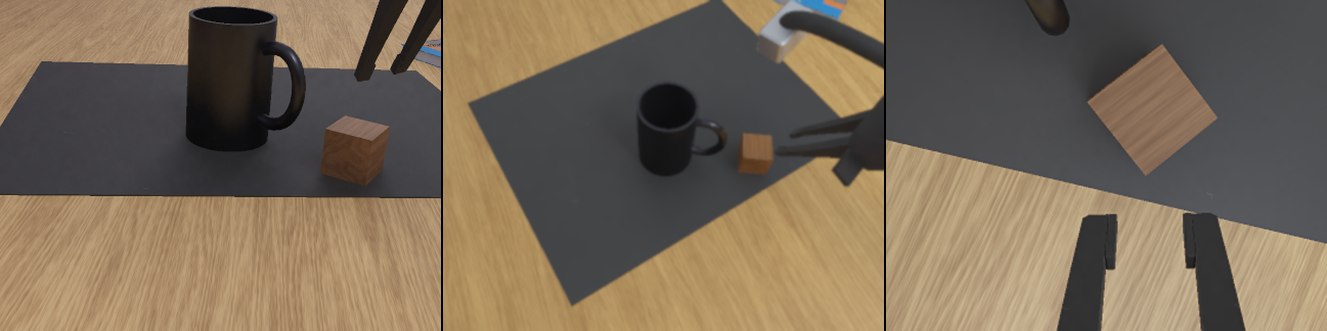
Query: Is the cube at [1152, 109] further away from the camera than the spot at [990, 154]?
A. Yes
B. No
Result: B
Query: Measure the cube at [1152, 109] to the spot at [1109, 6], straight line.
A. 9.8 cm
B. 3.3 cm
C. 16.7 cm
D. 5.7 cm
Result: D
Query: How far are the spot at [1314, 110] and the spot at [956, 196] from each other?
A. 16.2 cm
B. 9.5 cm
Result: A
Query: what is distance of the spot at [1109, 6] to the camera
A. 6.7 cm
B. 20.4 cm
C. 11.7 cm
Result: B
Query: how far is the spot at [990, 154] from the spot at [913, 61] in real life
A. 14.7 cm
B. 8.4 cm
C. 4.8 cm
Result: C
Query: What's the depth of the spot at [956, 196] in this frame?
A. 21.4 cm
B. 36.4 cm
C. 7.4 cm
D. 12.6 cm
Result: A
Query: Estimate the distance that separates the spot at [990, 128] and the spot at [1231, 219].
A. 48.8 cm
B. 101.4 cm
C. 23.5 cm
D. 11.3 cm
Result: D
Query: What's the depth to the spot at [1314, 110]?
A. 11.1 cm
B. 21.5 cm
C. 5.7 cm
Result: B
